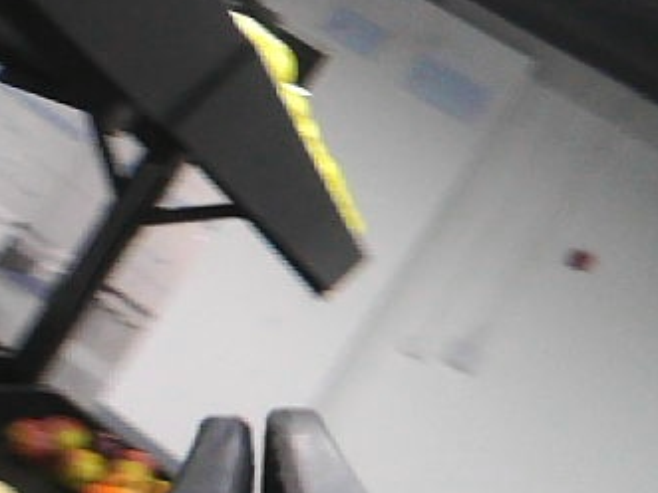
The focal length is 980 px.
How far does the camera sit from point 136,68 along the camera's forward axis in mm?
751

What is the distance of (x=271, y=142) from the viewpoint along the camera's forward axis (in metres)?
1.036

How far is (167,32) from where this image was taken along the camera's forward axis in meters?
0.772

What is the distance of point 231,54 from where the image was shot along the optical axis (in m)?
0.884

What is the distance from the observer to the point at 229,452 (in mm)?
109

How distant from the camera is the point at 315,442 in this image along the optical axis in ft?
0.366

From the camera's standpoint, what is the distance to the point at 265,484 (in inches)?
4.21

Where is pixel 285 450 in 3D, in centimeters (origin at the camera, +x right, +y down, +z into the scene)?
(-0.5, 2.3, 11.0)

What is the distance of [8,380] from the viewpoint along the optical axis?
1518mm

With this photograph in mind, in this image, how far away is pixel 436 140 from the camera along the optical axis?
393.4 cm
